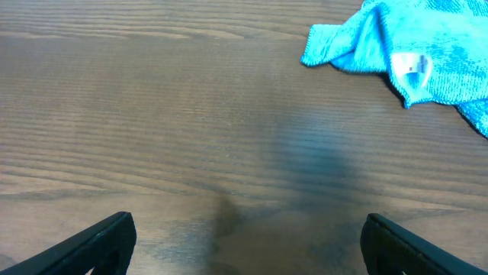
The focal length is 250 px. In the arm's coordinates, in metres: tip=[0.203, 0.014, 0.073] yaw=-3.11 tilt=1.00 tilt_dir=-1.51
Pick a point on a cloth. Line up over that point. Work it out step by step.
Cloth: pixel (415, 39)
Where the gripper would land: (250, 251)
Error right in the picture ~ 0.140 m
Error up in the picture ~ 0.158 m
Picture right, in the arm's axes = (cos(yaw), sin(yaw)) = (cos(-3.11), sin(-3.11)) = (-1.000, -0.032)
Picture up, in the arm's axes = (-sin(yaw), cos(yaw)) = (0.032, -1.000)
Move = error right * picture right + error up * picture up = 0.140 * (-1.000, -0.032) + 0.158 * (0.032, -1.000) = (-0.135, -0.162) m
Goal = tip + move = (0.203, 0.014) + (-0.135, -0.162) = (0.068, -0.148) m
Distance to move = sqrt((-0.135)**2 + (-0.162)**2) = 0.211 m
Lined up before the move (within 0.02 m)? 0.211 >= 0.02, so no
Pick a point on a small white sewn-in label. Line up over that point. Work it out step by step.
Small white sewn-in label: pixel (409, 62)
Where the gripper would land: (250, 251)
Error right in the picture ~ 0.139 m
Error up in the picture ~ 0.147 m
Picture right, in the arm's axes = (cos(yaw), sin(yaw)) = (cos(-3.11), sin(-3.11)) = (-1.000, -0.032)
Picture up, in the arm's axes = (-sin(yaw), cos(yaw)) = (0.032, -1.000)
Move = error right * picture right + error up * picture up = 0.139 * (-1.000, -0.032) + 0.147 * (0.032, -1.000) = (-0.134, -0.151) m
Goal = tip + move = (0.203, 0.014) + (-0.134, -0.151) = (0.069, -0.137) m
Distance to move = sqrt((-0.134)**2 + (-0.151)**2) = 0.202 m
Lined up before the move (within 0.02 m)? 0.202 >= 0.02, so no
